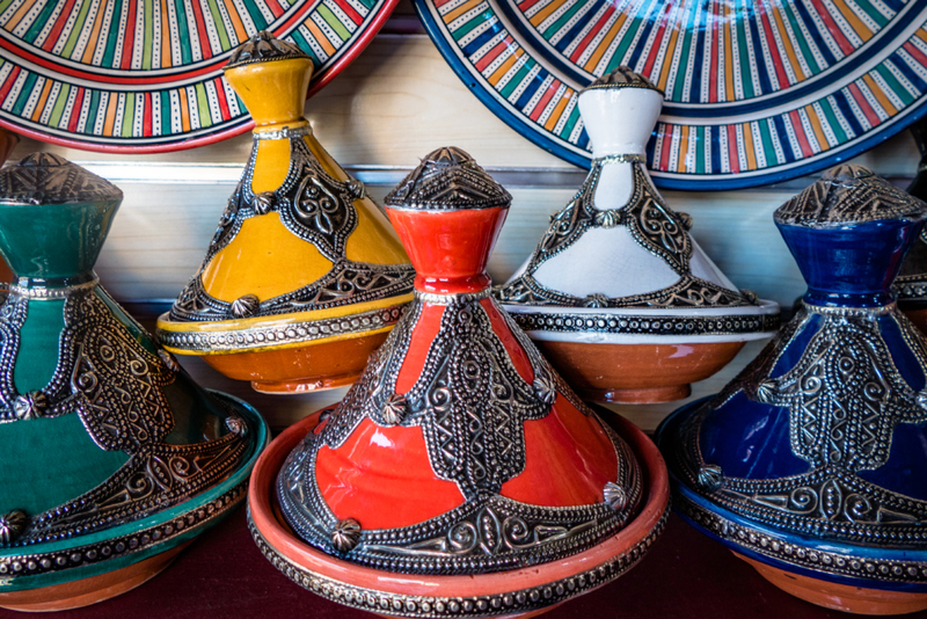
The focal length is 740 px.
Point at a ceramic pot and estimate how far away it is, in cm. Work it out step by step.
Location: (290, 252)
Edge pixels: (286, 43), (293, 391)
Size in the image = √((293 - 286)² + (391 - 43)²) = 348 px
Real size ≈ 28.2 cm
Depth = focal length × real size / size in the image = 740 × 28.2 / 348 = 60.0 cm
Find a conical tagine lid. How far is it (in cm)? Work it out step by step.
Location: (458, 420)
Edge pixels: (444, 148), (465, 573)
Size in the image = √((465 - 444)² + (573 - 148)²) = 426 px
Real size ≈ 26.8 cm
Depth = focal length × real size / size in the image = 740 × 26.8 / 426 = 46.6 cm
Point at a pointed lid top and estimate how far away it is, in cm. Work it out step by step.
Location: (447, 184)
Edge pixels: (386, 196), (500, 184)
Size in the image = √((500 - 386)² + (196 - 184)²) = 115 px
Real size ≈ 7.1 cm
Depth = focal length × real size / size in the image = 740 × 7.1 / 115 = 45.7 cm
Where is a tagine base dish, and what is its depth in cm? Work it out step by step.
Location: (636, 368)
Edge pixels: (555, 368), (738, 351)
Size in the image = √((738 - 555)² + (368 - 351)²) = 184 px
Real size ≈ 14.4 cm
Depth = focal length × real size / size in the image = 740 × 14.4 / 184 = 57.9 cm
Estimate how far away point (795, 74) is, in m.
0.684
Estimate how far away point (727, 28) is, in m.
0.692
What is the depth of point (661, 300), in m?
0.576
